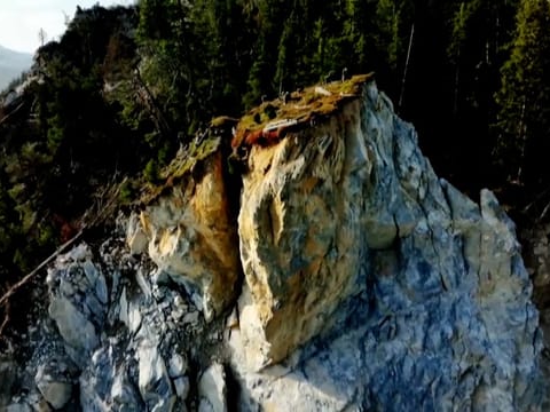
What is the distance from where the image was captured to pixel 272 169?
47.9ft

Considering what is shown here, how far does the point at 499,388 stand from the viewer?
16.1 metres

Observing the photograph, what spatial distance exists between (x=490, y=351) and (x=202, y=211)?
421 inches

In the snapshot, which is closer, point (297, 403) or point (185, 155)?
point (297, 403)

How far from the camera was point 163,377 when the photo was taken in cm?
1690

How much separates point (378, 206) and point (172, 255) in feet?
24.0

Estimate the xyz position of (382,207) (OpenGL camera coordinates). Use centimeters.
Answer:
(348, -5, -1602)

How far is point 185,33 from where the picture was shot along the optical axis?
86.7 feet

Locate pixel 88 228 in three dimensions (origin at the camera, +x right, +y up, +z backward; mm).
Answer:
(-7714, -924, -20221)

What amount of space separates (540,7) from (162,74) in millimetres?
18793

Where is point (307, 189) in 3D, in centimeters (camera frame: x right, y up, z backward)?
(96, 49, -1449)

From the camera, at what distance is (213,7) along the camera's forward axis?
93.0 ft

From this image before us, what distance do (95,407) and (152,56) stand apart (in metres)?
20.7

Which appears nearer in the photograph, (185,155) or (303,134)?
(303,134)

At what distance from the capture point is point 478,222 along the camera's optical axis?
17.4m

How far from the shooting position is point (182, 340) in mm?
17346

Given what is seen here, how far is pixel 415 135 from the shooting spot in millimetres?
17729

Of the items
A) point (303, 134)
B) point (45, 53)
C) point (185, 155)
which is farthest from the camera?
point (45, 53)

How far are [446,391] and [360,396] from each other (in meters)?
2.92

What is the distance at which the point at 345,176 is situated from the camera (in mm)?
15024

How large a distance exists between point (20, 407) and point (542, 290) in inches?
796

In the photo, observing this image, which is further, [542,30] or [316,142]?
[542,30]

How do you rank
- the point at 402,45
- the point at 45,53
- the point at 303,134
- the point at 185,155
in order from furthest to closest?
the point at 45,53
the point at 402,45
the point at 185,155
the point at 303,134
